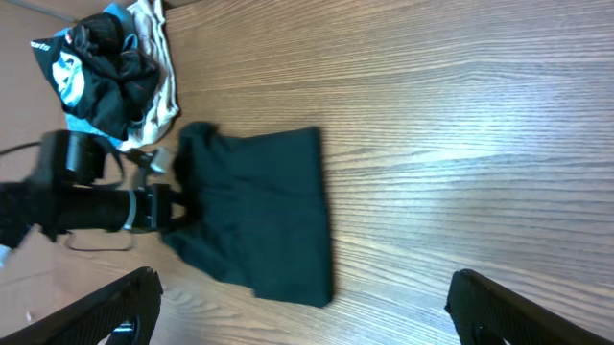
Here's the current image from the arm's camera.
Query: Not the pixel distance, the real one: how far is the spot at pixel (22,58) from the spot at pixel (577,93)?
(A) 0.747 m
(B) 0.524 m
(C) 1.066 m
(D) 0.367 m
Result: (C) 1.066 m
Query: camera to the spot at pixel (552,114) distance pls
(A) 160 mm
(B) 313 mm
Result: (B) 313 mm
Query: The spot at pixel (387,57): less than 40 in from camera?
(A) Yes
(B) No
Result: (A) Yes
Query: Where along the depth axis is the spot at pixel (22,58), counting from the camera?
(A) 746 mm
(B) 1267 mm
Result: (A) 746 mm
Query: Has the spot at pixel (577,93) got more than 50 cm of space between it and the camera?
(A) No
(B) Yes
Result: (A) No
